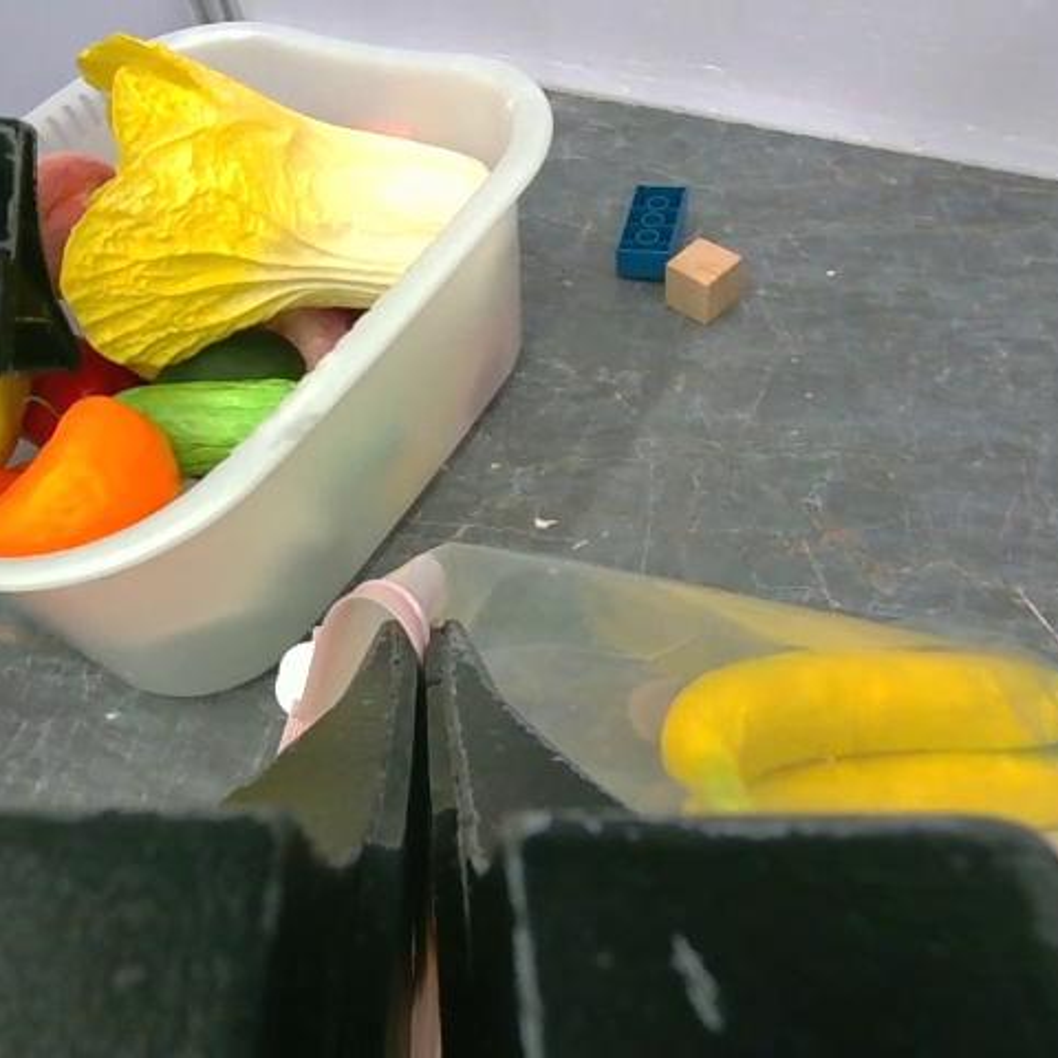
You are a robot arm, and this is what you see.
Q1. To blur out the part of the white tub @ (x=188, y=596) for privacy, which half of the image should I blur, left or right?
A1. left

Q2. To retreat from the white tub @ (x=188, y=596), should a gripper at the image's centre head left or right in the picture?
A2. right

